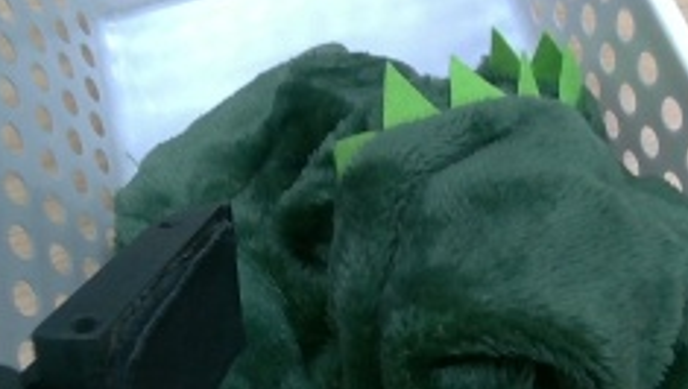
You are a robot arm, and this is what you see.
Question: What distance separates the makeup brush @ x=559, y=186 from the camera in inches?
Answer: not in view

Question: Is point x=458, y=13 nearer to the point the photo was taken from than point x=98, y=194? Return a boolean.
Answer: false

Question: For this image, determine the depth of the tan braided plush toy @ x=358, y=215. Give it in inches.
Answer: tan braided plush toy not found

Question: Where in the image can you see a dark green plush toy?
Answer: x=449, y=291

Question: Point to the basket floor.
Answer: x=273, y=1

